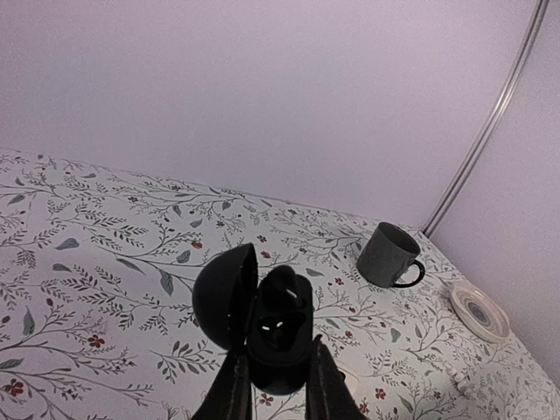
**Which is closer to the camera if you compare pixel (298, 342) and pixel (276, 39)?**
Pixel (298, 342).

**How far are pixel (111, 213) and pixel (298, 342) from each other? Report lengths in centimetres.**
About 37.6 centimetres.

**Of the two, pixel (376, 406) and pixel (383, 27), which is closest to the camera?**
Pixel (376, 406).

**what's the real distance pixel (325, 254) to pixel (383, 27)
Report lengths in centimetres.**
About 44.7 centimetres.

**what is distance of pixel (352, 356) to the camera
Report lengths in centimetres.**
About 33.1 centimetres.

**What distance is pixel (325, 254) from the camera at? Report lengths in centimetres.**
About 51.8 centimetres.

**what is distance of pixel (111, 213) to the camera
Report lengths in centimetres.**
About 37.4 centimetres.

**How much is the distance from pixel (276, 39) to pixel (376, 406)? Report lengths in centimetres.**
About 54.1 centimetres.

